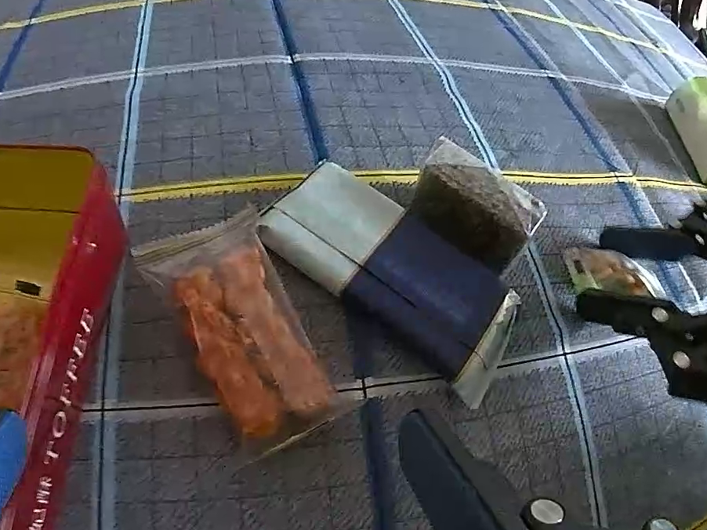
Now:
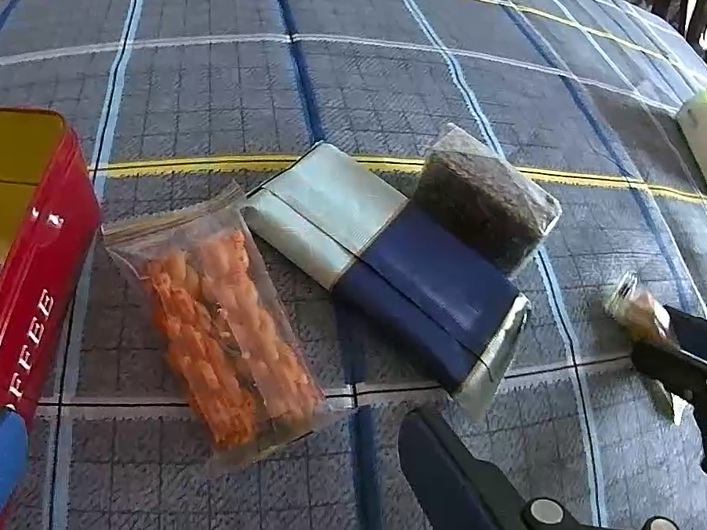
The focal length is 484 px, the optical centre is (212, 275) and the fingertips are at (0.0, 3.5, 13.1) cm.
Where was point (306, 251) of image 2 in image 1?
[315, 262]
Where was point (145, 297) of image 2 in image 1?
[175, 311]
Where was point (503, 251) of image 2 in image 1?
[493, 252]
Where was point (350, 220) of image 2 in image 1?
[353, 233]
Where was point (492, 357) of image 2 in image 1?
[486, 349]
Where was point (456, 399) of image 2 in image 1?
[454, 387]
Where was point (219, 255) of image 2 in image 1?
[238, 271]
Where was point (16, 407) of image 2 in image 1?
[65, 414]
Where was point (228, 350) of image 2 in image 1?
[251, 354]
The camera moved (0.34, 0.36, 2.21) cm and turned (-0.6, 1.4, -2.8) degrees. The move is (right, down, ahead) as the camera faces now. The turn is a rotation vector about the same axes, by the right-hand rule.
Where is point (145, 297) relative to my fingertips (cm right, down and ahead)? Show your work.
Same point in image 1: (175, 311)
Lens distortion: small
Corrected for the turn = (175, 311) rotated by (0.6, -1.4, 2.8) degrees = (162, 304)
Shift in x = 162 − 145 = 17 px
Pixels from centre = 162 − 212 = -50 px
Depth = (focal length × move right − pixels from centre × move ahead) ÷ shift = (484 × 0.34 − (-50) × 2.21) ÷ 17 = (164.56 − (-110.5)) ÷ 17 = 275.06 ÷ 17 = 16.2 cm
Right of the camera = (x − centre x) × depth ÷ focal length = (145 − 212) × 16.2 ÷ 484 = -2.2 cm
Down from the camera = (y − centre y) × depth ÷ focal length = (297 − 275) × 16.2 ÷ 484 = 0.7 cm
From the fingertips = (right, down, depth) − fingertips = (-2.2, 0.7, 16.2) − (0.0, 3.5, 13.1) = (-2.2, -2.8, 3.1) cm
Would closing now pinch that exact spot? no
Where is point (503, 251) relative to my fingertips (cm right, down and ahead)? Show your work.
Same point in image 1: (493, 252)
Lens distortion: noticeable, but triangulation still works here
Corrected for the turn = (493, 252) rotated by (0.6, -1.4, 2.8) degrees = (478, 261)
Shift in x = 478 − 503 = -25 px
Pixels from centre = 478 − 212 = 266 px
Depth = (focal length × move right − pixels from centre × move ahead) ÷ shift = (484 × 0.34 − 266 × 2.21) ÷ (-25) = (164.56 − 587.86) ÷ (-25) = -423.3 ÷ (-25) = 16.9 cm
Right of the camera ≈ 11.7 cm
Down from the camera ≈ -1.0 cm
From the fingertips = (right, down, depth) − fingertips = (11.7, -1.0, 16.9) − (0.0, 3.5, 13.1) = (11.7, -4.5, 3.8) cm
Would closing now pinch that exact spot? no
